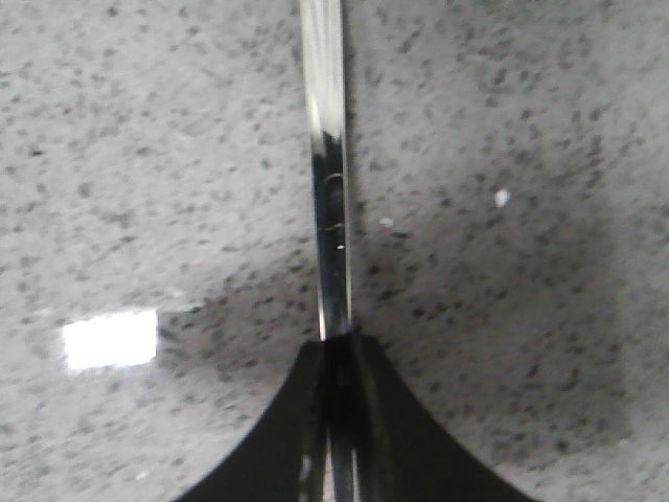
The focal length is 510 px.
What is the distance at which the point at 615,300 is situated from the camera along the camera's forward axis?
0.122m

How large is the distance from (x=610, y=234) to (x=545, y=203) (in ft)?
0.055

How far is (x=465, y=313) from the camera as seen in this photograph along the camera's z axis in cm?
12.3

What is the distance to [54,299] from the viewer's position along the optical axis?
4.97 inches

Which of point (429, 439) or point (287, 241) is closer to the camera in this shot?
point (429, 439)

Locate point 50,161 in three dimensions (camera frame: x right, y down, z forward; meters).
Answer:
(-0.066, -0.018, 0.122)

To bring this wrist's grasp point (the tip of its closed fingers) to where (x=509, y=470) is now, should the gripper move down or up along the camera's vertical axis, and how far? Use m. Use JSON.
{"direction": "down", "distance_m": 0.025}

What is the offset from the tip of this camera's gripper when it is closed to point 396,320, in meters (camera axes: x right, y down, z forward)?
(0.013, -0.012, 0.008)

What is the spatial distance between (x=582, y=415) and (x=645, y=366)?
19 mm

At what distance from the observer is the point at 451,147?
0.119 m

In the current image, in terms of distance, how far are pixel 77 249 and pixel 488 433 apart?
4.29 inches

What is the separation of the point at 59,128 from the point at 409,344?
9.7 cm

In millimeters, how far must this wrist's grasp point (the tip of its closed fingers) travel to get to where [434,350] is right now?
24

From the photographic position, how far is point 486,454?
0.128 metres

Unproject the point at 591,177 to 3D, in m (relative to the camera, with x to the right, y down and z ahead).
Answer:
(0.059, -0.014, 0.118)

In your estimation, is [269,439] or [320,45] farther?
[320,45]

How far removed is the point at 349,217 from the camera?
0.397 ft

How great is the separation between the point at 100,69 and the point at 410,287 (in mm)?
88

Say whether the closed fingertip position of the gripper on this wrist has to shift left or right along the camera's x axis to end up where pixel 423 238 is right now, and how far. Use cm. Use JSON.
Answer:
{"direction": "right", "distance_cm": 1.9}

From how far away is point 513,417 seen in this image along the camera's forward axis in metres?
0.126

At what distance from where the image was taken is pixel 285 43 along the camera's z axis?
11.7cm

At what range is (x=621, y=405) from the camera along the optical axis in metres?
0.125

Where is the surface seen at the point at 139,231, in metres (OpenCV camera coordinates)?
(-0.046, -0.002, 0.123)

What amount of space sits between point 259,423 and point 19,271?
8.1cm
